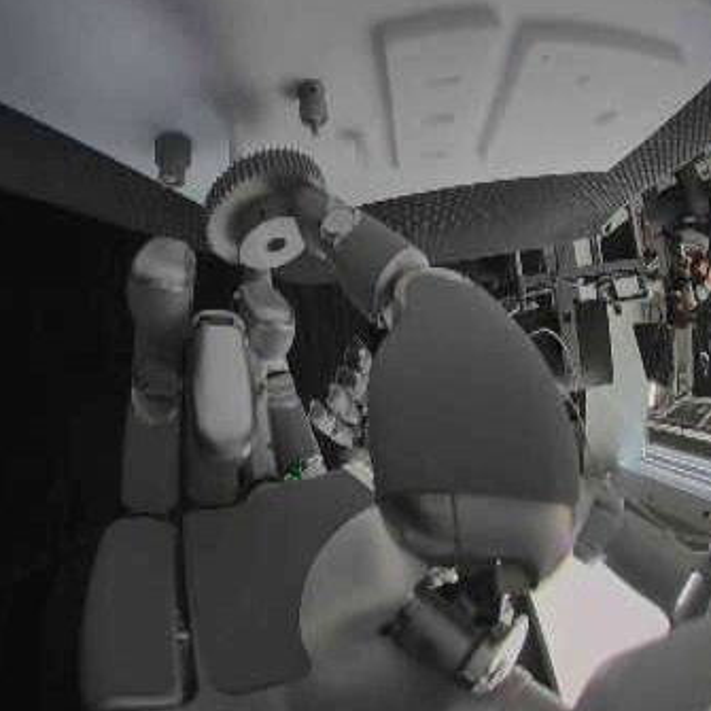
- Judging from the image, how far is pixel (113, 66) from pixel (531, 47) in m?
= 0.181
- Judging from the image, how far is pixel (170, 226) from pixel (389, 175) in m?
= 0.210
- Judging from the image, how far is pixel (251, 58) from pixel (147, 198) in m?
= 0.151
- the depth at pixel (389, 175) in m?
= 0.205
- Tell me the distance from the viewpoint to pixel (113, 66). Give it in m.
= 0.063
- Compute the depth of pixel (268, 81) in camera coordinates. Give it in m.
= 0.100
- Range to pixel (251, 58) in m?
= 0.086
